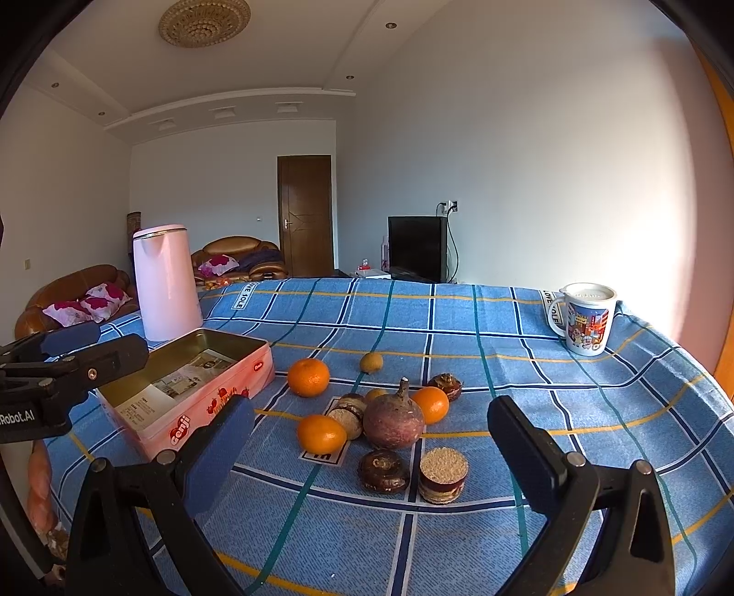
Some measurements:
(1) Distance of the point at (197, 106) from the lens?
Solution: Somewhere near 2.43 m.
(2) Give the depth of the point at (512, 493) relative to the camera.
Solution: Somewhere near 0.16 m.
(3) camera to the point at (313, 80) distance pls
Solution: Maybe 2.53 m.
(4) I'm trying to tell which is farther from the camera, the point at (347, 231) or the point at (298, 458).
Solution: The point at (347, 231) is further.
